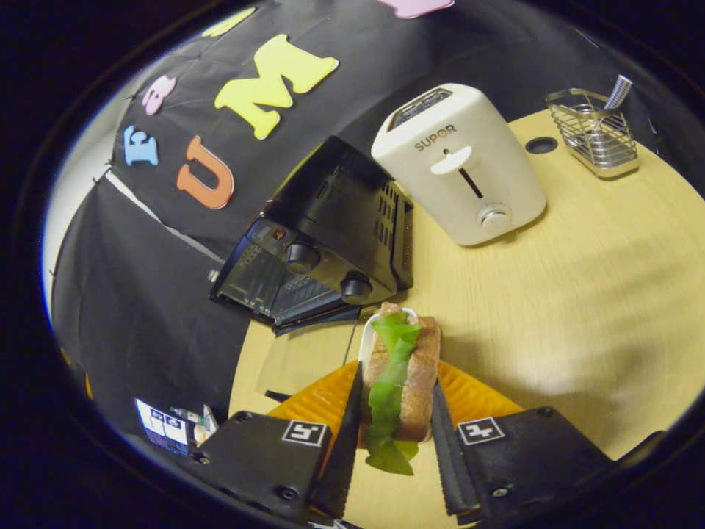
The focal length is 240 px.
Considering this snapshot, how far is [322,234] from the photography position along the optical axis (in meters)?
0.204

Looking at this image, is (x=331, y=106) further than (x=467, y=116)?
Yes

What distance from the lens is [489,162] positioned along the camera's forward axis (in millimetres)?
141

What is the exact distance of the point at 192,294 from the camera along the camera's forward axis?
32.53 inches

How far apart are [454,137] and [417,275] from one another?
0.590 ft

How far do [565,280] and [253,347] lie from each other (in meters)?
0.798

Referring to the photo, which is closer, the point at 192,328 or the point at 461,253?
the point at 461,253

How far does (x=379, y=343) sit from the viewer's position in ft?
0.416

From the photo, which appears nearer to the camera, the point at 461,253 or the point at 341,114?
the point at 461,253

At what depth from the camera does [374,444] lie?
0.083 meters

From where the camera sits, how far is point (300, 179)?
218mm

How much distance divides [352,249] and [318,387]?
14.3 cm

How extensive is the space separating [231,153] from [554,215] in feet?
2.745

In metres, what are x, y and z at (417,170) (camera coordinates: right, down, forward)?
(0.048, -0.083, 0.162)

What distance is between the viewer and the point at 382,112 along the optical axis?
16.96 inches

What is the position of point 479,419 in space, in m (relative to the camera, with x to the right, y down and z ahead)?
(0.046, 0.068, 0.061)

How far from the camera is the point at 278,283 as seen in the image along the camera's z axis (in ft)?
1.580

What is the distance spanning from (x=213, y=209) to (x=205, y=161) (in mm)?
255

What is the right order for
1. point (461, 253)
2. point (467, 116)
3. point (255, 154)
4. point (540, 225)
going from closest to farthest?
1. point (467, 116)
2. point (540, 225)
3. point (461, 253)
4. point (255, 154)

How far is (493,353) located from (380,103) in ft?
1.855

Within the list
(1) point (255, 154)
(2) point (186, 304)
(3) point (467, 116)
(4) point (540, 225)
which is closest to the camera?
(3) point (467, 116)

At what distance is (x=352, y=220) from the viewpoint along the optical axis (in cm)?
24.0

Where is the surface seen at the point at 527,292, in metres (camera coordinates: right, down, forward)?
(0.140, 0.025, 0.150)
